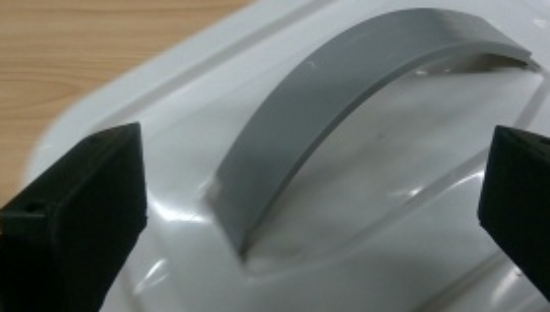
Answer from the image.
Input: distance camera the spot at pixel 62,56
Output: 20.2 cm
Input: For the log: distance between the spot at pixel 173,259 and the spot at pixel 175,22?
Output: 11.3 cm
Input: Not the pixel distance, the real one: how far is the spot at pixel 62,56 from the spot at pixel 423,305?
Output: 18.7 cm
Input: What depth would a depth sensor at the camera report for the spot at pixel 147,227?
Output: 15.4 cm
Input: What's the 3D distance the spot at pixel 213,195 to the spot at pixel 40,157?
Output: 6.8 cm
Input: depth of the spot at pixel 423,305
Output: 13.3 cm
